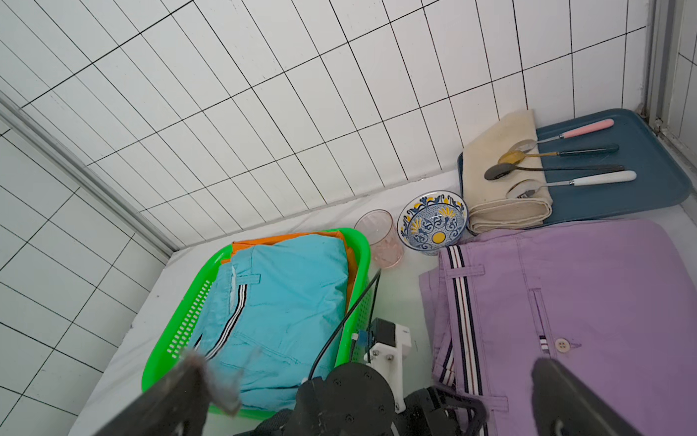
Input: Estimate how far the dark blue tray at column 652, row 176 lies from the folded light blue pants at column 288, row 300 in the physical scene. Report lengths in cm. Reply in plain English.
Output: The segment joining the folded light blue pants at column 288, row 300 and the dark blue tray at column 652, row 176 has a length of 57 cm.
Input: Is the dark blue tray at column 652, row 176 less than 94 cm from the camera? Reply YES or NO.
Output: YES
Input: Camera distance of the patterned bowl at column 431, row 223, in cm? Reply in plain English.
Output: The patterned bowl at column 431, row 223 lies at roughly 59 cm from the camera.
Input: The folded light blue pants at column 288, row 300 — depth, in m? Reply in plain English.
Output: Along the camera's viewing axis, the folded light blue pants at column 288, row 300 is 0.54 m out.
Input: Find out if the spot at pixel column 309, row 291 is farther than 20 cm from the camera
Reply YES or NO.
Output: YES
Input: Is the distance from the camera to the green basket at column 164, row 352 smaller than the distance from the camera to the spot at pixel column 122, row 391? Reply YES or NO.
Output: YES
